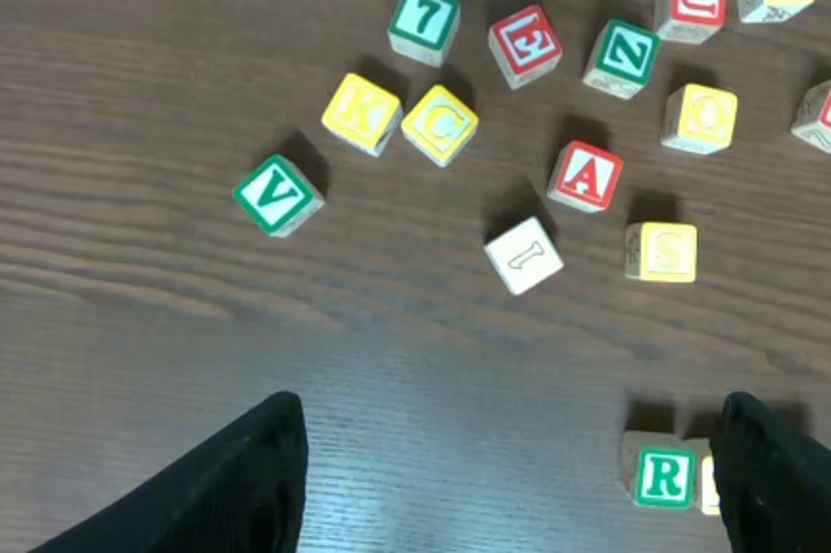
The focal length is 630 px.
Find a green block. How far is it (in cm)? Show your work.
Pixel: (664, 482)
Edges: (662, 508), (667, 449)
Apparent size = sqrt((667 - 662)**2 + (508 - 449)**2) = 59 px
Physical size ~ 3.0 cm
Distance = focal length * physical size / apparent size = 630 * 3.0 / 59 = 32.0 cm
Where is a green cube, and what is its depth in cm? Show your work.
Pixel: (277, 196)
Edges: (254, 170), (302, 223)
Apparent size = sqrt((302 - 254)**2 + (223 - 170)**2) = 72 px
Physical size ~ 3.5 cm
Distance = focal length * physical size / apparent size = 630 * 3.5 / 72 = 30.6 cm
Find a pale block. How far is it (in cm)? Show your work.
Pixel: (524, 256)
Edges: (508, 230), (539, 281)
Apparent size = sqrt((539 - 508)**2 + (281 - 230)**2) = 60 px
Physical size ~ 3.0 cm
Distance = focal length * physical size / apparent size = 630 * 3.0 / 60 = 31.5 cm
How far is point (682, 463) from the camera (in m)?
0.32
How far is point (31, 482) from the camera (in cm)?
31.8
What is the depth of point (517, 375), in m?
0.34
